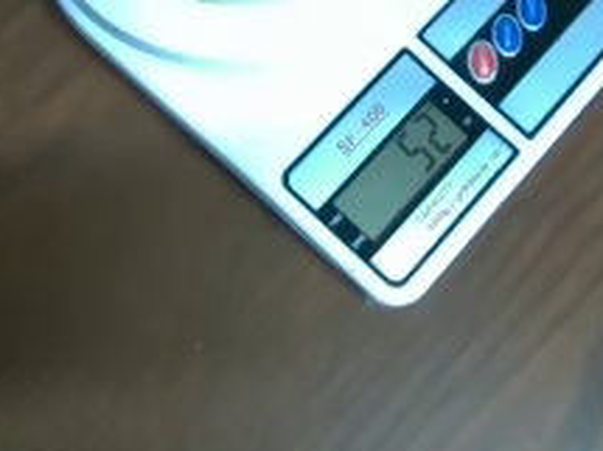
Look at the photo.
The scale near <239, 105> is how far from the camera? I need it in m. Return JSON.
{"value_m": 0.311}
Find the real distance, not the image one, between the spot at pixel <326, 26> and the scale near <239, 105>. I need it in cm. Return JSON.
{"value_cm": 4.1}
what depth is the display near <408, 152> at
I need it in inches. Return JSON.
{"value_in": 12.4}
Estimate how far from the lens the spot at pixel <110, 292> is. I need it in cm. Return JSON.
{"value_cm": 31.7}
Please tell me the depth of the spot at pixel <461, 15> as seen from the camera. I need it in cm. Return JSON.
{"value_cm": 32.6}
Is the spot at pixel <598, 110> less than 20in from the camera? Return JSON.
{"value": true}
